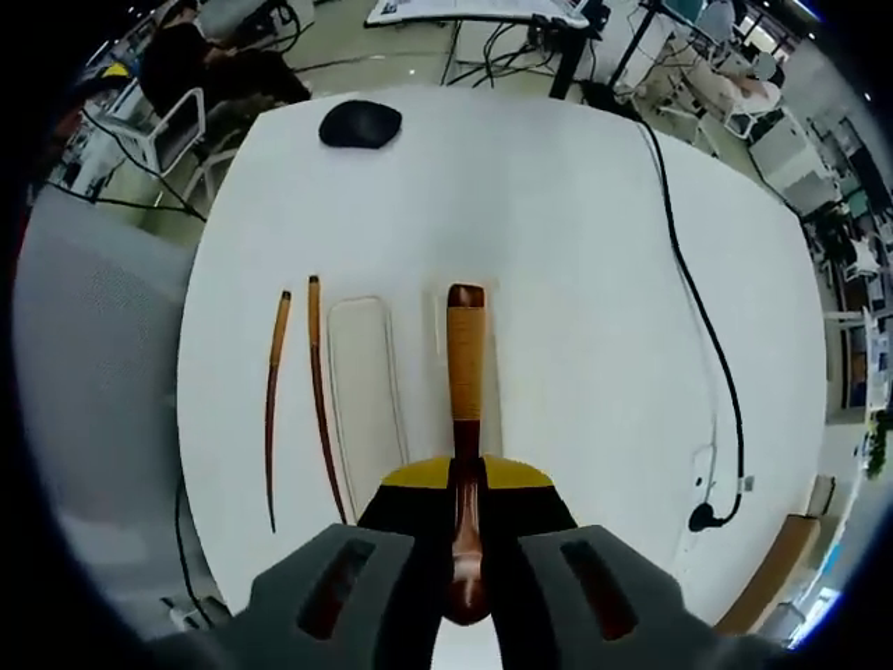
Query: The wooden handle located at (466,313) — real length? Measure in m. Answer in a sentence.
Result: Physically, the wooden handle located at (466,313) is about 0.057 m in length.
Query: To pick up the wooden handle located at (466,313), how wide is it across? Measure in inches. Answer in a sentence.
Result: The width of the wooden handle located at (466,313) is 0.6 in.
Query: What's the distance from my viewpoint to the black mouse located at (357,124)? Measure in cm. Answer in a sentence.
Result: The z-distance from the camera to the black mouse located at (357,124) is 24.8 cm.
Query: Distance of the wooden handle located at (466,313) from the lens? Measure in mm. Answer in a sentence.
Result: In this image, the depth of the wooden handle located at (466,313) is roughly 123 mm.
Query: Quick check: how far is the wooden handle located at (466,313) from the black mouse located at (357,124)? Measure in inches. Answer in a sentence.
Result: The wooden handle located at (466,313) and the black mouse located at (357,124) are 10.6 in apart.
